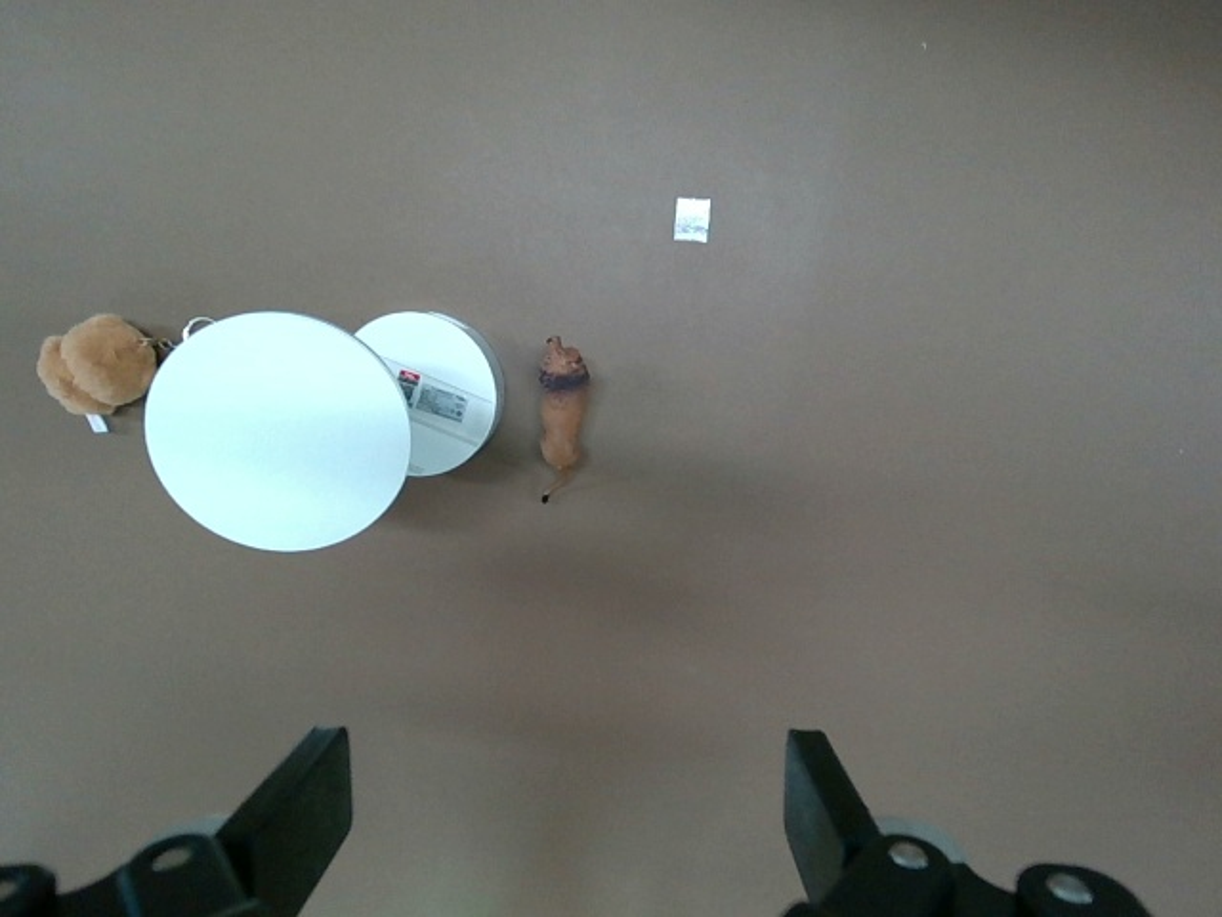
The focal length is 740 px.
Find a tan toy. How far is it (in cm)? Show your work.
Location: (100, 367)
Endpoints: (47, 391), (153, 341)
Span in the image = √((153 − 47)² + (391 − 341)²) = 117 px
Physical span ≈ 7.9 cm
Distance = focal length × physical span / span in the image = 740 × 7.9 / 117 = 50.0 cm
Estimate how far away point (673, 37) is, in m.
0.50
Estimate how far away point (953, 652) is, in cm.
59.7
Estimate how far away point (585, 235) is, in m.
0.53
